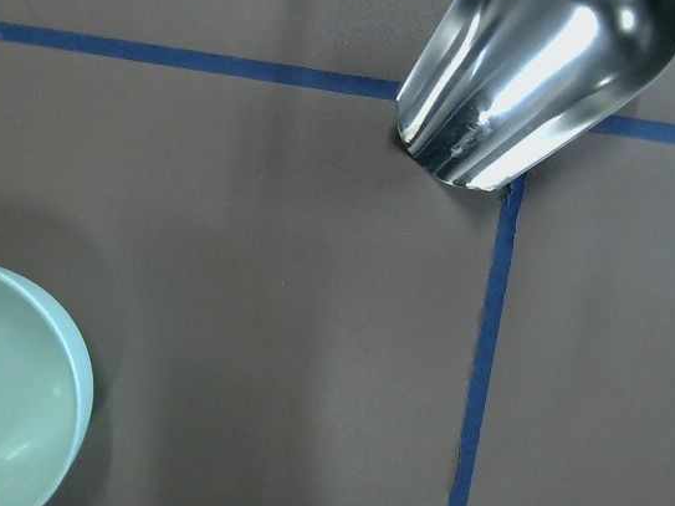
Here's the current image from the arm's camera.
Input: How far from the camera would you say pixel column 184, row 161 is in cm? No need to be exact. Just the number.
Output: 31
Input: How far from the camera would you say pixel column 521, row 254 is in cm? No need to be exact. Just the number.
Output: 31
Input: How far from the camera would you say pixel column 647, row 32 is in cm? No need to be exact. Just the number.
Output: 27
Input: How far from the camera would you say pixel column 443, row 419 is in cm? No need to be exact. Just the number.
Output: 32
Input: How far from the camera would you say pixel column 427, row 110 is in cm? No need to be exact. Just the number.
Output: 29
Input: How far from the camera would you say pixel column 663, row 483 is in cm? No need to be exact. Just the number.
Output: 31
